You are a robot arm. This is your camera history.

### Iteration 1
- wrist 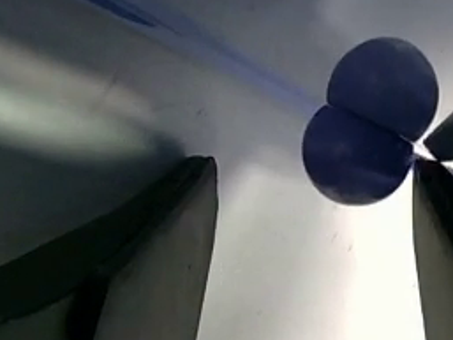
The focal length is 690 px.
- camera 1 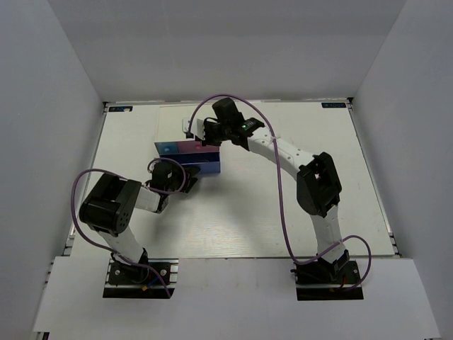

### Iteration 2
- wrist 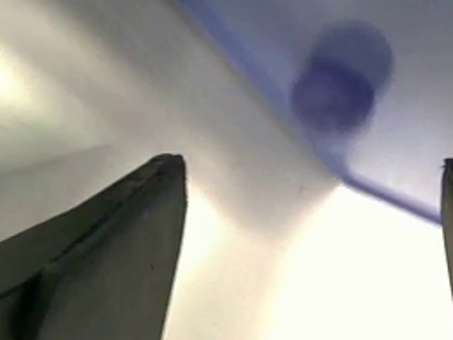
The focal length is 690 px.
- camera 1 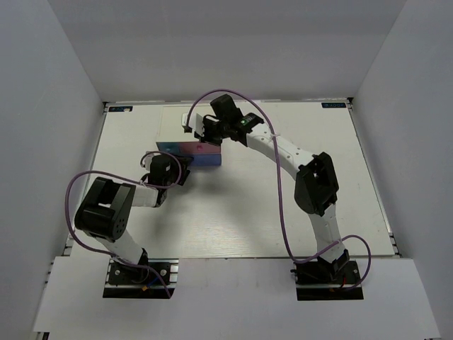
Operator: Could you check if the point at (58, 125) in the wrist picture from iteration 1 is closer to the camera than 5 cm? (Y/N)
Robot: N
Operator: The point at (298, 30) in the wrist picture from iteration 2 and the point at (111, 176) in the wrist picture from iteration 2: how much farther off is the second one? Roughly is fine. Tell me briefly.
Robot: Roughly 3 cm farther from the camera.
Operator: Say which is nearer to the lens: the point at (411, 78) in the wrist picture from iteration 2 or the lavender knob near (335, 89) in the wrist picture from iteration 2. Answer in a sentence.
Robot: Pretty sure it's the point at (411, 78) in the wrist picture from iteration 2.
